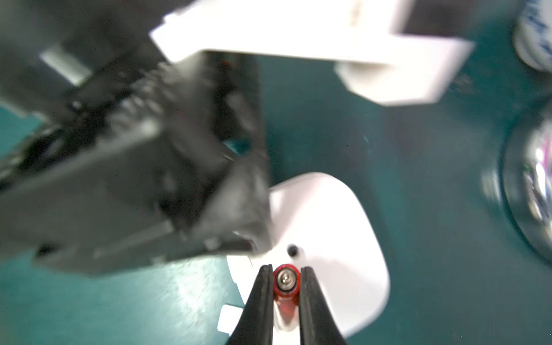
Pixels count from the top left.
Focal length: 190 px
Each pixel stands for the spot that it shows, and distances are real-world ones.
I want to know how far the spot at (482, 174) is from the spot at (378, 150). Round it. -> 9 cm.
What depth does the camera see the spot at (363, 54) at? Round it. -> 5 cm.
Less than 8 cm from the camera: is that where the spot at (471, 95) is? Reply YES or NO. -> NO.
